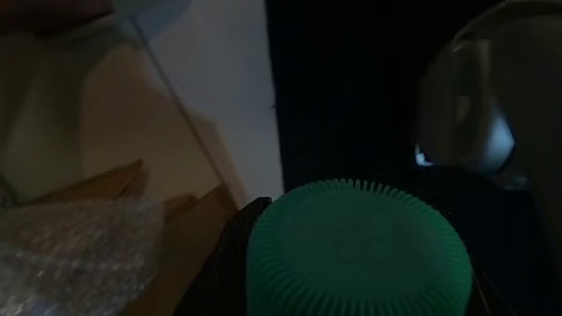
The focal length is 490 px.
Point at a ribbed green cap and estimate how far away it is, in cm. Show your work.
Pixel: (360, 278)
Endpoints: (247, 285), (467, 300)
Size in the image = sqrt((467 - 247)**2 + (300 - 285)**2) = 221 px
Real size ~ 3.0 cm
Distance = focal length * real size / size in the image = 490 * 3.0 / 221 = 6.7 cm
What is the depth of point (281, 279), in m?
0.063
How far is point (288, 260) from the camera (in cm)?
6.5
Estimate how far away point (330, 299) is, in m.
0.060
